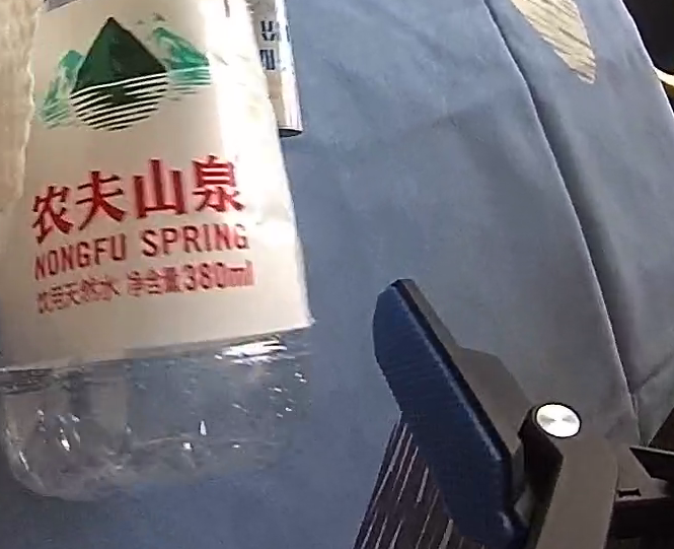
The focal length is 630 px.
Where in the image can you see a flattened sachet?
[266,13]

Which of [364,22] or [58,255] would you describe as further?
[364,22]

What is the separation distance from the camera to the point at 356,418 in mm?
184

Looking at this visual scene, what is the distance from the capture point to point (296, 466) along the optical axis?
0.568ft

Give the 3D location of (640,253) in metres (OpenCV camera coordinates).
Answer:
(0.146, -0.002, 0.274)

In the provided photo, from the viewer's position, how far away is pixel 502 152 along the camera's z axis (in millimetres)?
229

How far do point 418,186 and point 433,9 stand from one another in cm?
7.3

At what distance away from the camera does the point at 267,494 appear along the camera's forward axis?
6.61 inches

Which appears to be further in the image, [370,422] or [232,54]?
[370,422]

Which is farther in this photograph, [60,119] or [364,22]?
[364,22]

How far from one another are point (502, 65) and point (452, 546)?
0.18 m

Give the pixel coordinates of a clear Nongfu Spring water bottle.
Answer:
(143, 195)

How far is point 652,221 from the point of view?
285 mm

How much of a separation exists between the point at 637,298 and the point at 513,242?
90 millimetres

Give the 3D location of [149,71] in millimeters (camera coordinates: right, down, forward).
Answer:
(-31, -33, 96)

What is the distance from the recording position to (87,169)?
3.54 inches

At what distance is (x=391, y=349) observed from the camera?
116 millimetres

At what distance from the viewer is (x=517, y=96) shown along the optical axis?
239 mm

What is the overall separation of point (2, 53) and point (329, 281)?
0.12 meters
